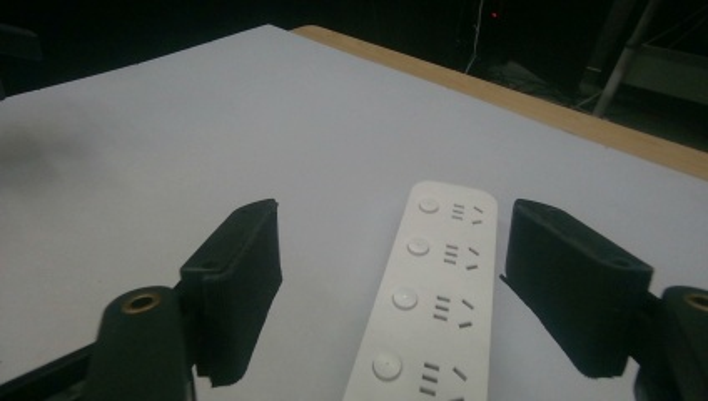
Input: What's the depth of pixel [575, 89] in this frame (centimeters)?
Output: 178.1 cm
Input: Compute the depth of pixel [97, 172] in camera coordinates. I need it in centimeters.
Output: 35.6 cm
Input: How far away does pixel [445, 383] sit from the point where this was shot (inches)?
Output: 7.1 in
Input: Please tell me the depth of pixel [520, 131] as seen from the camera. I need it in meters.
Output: 0.415 m
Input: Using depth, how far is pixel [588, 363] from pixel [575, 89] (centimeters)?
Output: 208.6 cm
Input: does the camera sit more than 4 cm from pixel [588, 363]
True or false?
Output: true
